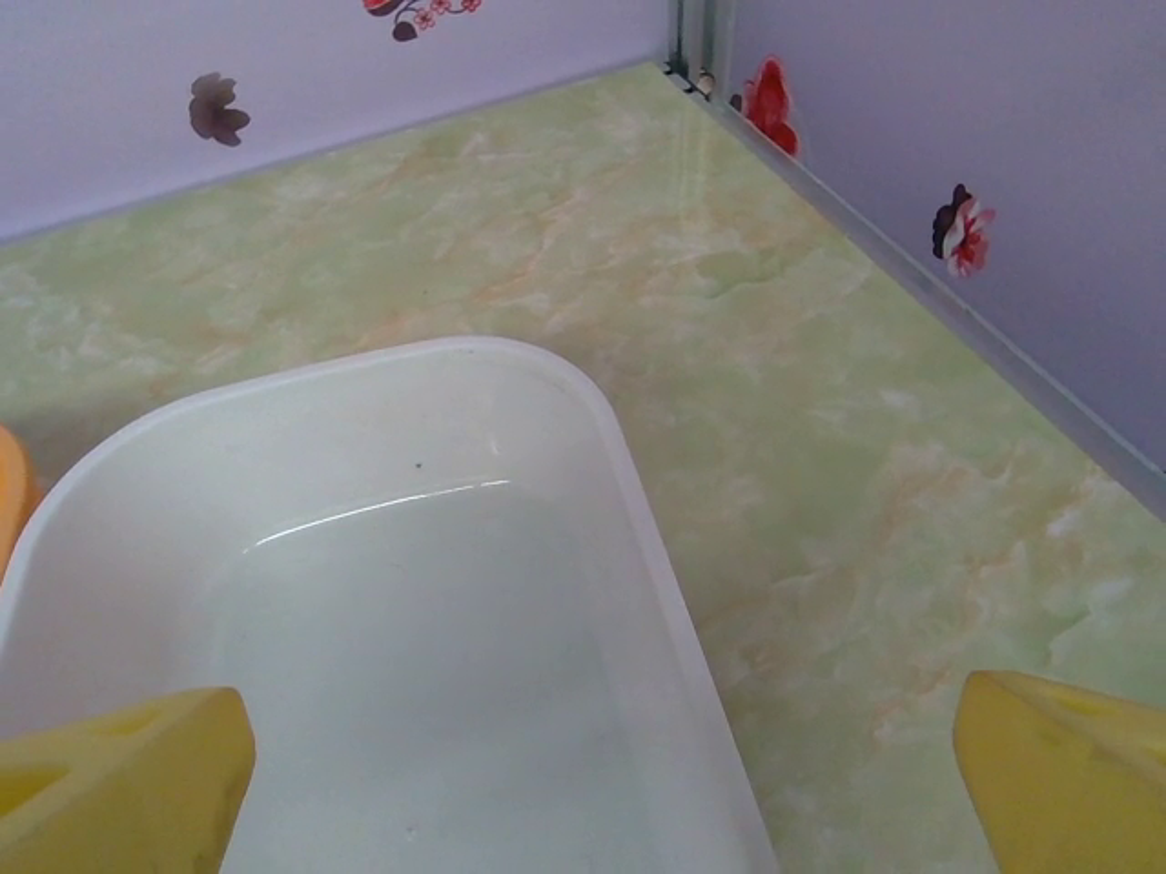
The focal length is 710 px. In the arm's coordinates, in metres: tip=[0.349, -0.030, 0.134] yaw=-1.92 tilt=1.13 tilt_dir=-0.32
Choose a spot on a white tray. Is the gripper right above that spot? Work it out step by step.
White tray: pixel (403, 545)
Where the gripper would land: (638, 866)
Error right in the picture ~ -0.075 m
Error up in the picture ~ 0.097 m
Picture right, in the arm's axes = (cos(yaw), sin(yaw)) = (cos(-1.92), sin(-1.92)) = (-0.342, -0.940)
Picture up, in the arm's axes = (-sin(yaw), cos(yaw)) = (0.940, -0.342)
Move = error right * picture right + error up * picture up = -0.075 * (-0.342, -0.940) + 0.097 * (0.940, -0.342) = (0.117, 0.037) m
Goal = tip + move = (0.349, -0.030) + (0.117, 0.037) = (0.466, 0.007) m
Distance to move = sqrt(0.117**2 + 0.037**2) = 0.123 m
Lined up (within 0.02 m)? 0.123 >= 0.02, so no
